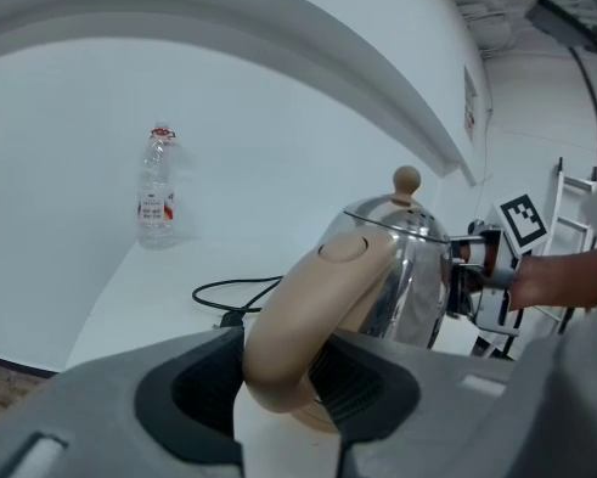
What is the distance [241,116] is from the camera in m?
0.453

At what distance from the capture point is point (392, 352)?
65mm

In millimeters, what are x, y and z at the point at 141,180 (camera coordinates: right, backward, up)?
(-407, -372, 158)

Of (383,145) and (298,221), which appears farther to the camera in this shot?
(383,145)

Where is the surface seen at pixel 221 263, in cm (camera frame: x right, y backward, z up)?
(-18.0, -40.6, -5.7)

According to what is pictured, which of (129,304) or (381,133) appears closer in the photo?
(129,304)

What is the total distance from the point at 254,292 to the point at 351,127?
2.291 ft

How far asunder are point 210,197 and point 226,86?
32.3cm

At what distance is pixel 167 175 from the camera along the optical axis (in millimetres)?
406

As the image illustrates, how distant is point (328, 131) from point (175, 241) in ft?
2.052

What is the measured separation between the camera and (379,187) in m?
0.849

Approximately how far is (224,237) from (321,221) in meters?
0.380

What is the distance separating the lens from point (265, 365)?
2.91 inches

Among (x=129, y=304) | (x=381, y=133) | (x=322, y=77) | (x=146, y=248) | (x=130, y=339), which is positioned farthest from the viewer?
(x=381, y=133)

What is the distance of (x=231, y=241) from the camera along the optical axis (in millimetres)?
557

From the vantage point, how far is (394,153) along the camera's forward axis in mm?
833

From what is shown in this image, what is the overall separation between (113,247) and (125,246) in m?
0.039

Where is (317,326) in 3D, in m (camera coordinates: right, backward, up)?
(0.009, -0.078, -0.040)

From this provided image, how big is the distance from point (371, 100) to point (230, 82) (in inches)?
22.86

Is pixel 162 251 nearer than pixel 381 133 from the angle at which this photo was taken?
Yes

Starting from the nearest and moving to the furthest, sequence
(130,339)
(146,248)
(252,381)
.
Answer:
(252,381), (130,339), (146,248)

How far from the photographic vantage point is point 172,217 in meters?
0.389

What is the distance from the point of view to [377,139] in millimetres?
743
